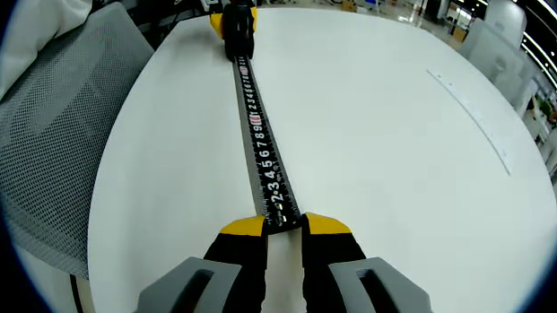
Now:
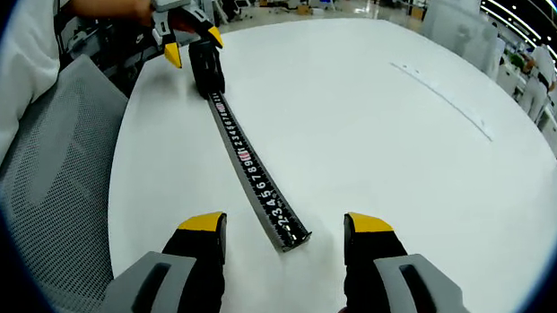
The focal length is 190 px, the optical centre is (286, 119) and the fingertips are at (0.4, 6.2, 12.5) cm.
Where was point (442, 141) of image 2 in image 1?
[462, 159]
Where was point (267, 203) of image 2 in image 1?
[266, 173]
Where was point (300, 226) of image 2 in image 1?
[295, 208]
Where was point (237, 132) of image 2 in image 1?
[254, 96]
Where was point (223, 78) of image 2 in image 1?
[253, 44]
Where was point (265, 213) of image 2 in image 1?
[260, 184]
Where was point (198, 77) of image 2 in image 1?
[227, 38]
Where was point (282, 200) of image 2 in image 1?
[282, 174]
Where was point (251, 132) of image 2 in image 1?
[269, 100]
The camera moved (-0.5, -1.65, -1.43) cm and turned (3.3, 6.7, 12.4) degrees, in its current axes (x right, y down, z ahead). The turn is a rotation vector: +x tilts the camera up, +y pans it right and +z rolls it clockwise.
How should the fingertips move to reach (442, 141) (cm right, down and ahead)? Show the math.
In image 1: (462, 159)
Lens distortion: too large to triangulate
Depth ≈ 19.6 cm
Right of the camera ≈ 21.5 cm
Down from the camera ≈ 3.0 cm
From the fingertips = (right, down, depth) − fingertips = (21.5, 3.0, 19.6) − (0.4, 6.2, 12.5) = (21.1, -3.2, 7.1) cm
Between the fingers? no
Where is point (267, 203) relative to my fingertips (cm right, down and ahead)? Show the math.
In image 1: (266, 173)
Lens distortion: too large to triangulate
Depth ≈ 15.1 cm
Right of the camera ≈ -1.6 cm
Down from the camera ≈ 7.1 cm
From the fingertips = (right, down, depth) − fingertips = (-1.6, 7.1, 15.1) − (0.4, 6.2, 12.5) = (-2.0, 0.9, 2.6) cm
Between the fingers? no
